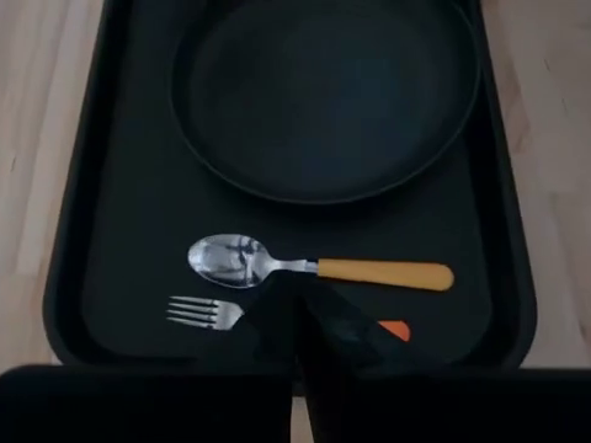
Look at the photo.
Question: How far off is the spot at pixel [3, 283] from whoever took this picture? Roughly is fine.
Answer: 31 centimeters

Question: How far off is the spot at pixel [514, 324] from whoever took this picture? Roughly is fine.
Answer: 27 centimeters

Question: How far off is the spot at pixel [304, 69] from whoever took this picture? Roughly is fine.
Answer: 36 centimeters

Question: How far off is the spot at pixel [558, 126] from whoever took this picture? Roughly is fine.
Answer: 33 centimeters

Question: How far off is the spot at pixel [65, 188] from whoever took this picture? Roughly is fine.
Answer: 32 centimeters

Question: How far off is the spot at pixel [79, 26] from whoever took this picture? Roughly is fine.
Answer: 41 centimeters

